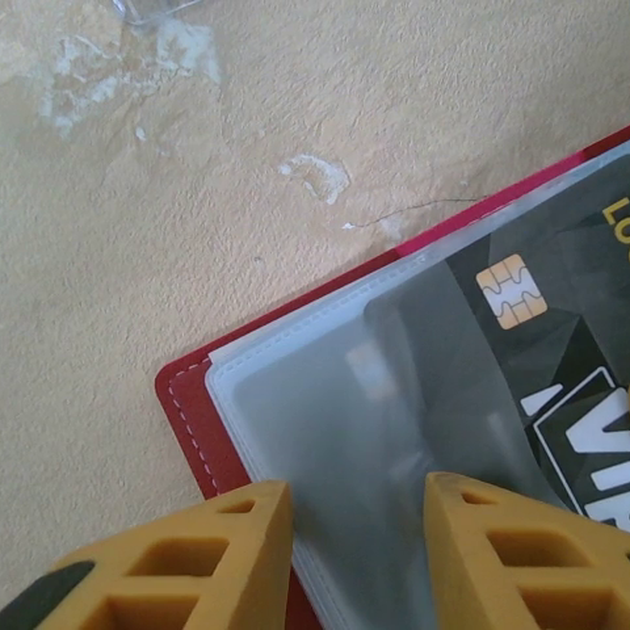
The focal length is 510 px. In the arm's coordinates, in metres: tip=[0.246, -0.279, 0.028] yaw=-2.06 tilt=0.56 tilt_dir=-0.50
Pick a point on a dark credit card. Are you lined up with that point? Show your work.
Dark credit card: pixel (592, 289)
Where the gripper would land: (354, 498)
Gap right in the image ≈ 0.038 m
Gap up in the image ≈ 0.036 m
Image right, in the arm's axes = (cos(yaw), sin(yaw)) = (cos(-2.06), sin(-2.06)) = (-0.470, -0.883)
Image up, in the arm's axes = (-sin(yaw), cos(yaw)) = (0.883, -0.470)
Move = gap right × image right + gap up × image up = 0.038 × (-0.470, -0.883) + 0.036 × (0.883, -0.470) = (0.014, -0.050) m
New position = tip + move = (0.246, -0.279) + (0.014, -0.050) = (0.260, -0.329) m
Distance to move = √(0.014² + (-0.050)²) = 0.052 m
Lined up (within 0.02 m)? 0.052 ≥ 0.02, so no
